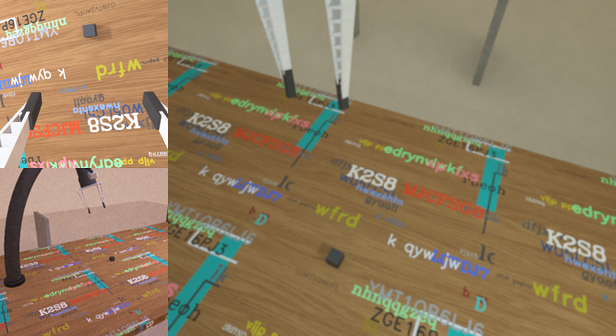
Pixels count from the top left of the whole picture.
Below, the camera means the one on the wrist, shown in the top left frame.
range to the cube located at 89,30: 39 cm.
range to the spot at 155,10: 38 cm.
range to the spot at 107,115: 42 cm.
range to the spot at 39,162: 48 cm.
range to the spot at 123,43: 40 cm.
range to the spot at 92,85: 42 cm.
